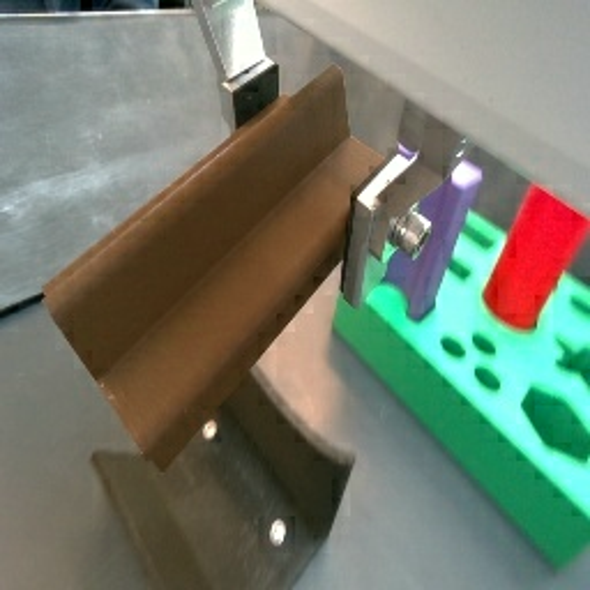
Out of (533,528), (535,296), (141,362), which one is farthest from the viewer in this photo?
(535,296)

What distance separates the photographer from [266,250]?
0.129 m

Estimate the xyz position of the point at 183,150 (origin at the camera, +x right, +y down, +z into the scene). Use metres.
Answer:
(-0.128, -0.131, 0.436)

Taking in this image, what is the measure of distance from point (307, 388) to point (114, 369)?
0.229 meters

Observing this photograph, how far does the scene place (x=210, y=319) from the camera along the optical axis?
11.6cm

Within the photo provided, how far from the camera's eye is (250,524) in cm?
23.9

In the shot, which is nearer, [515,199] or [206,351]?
[206,351]

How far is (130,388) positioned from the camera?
107mm

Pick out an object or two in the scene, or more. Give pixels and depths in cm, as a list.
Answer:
- red cylinder [535, 250]: 29.7 cm

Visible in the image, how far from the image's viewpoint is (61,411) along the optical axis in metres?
0.275

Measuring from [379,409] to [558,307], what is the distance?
0.691 ft

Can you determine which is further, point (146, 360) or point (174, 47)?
point (174, 47)

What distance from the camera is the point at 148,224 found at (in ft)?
0.354

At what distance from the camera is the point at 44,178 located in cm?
34.8

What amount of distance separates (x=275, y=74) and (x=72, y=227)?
0.300 metres

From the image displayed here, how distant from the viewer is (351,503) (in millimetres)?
265

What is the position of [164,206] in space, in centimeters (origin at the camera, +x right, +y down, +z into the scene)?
(-3.8, -2.1, 11.1)

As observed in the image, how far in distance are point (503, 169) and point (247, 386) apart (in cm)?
43.6
